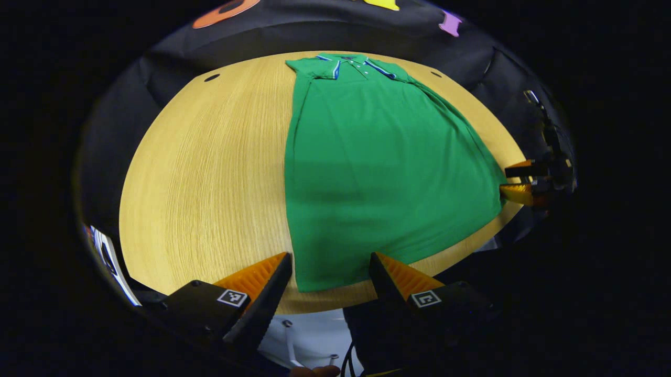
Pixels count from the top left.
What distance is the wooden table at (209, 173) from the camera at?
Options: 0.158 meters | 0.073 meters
0.158 meters
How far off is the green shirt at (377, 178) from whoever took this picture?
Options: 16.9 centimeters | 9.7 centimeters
16.9 centimeters
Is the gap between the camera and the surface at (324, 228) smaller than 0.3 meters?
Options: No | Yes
Yes
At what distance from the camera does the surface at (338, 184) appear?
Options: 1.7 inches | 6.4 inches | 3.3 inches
6.4 inches
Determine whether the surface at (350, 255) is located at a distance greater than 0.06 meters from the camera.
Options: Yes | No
Yes
